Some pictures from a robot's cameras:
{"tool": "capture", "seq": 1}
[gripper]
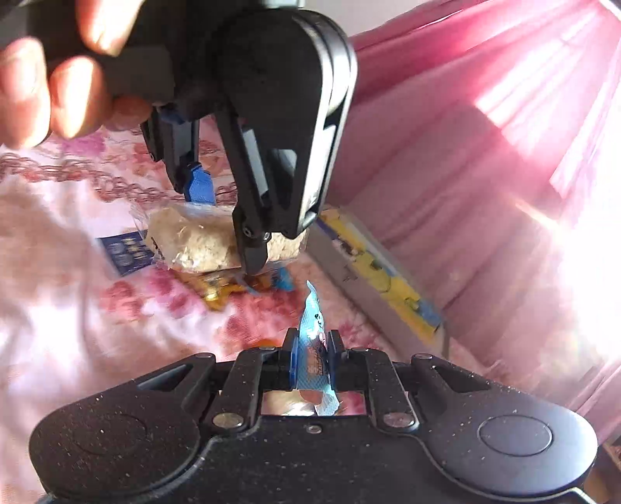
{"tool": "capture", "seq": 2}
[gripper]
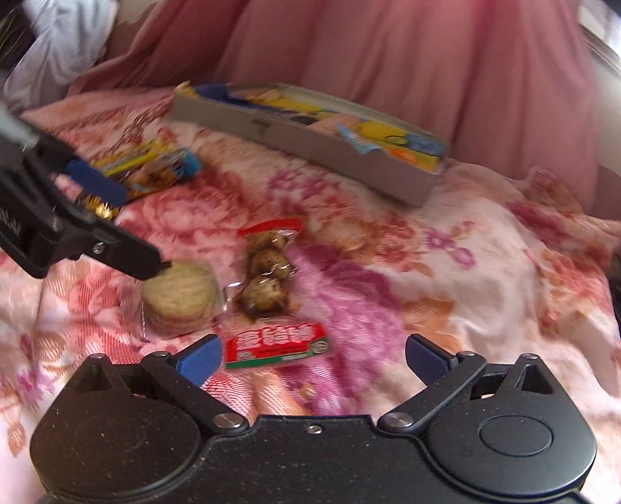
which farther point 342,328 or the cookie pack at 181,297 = point 342,328
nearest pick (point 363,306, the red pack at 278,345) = the red pack at 278,345
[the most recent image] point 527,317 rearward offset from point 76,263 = 63 millimeters
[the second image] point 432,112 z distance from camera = 521 millimeters
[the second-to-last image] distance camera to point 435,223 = 699 millimeters
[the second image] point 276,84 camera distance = 488 millimeters
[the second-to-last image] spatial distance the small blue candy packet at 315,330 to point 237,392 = 69 millimeters
